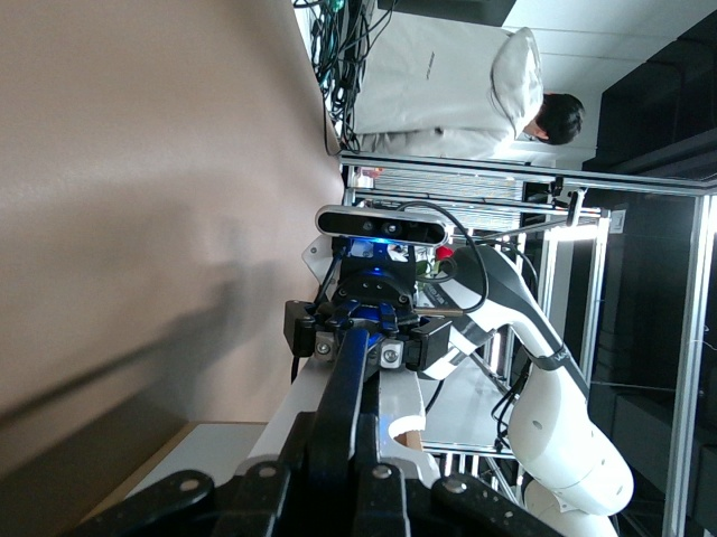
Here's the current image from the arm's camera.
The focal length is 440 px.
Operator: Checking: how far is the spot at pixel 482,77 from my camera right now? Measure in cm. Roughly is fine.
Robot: 156 centimetres
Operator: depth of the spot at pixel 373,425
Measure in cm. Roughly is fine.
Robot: 15 centimetres
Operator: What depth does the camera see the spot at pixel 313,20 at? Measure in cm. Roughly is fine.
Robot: 81 centimetres
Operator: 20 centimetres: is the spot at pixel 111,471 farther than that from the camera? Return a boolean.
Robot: true
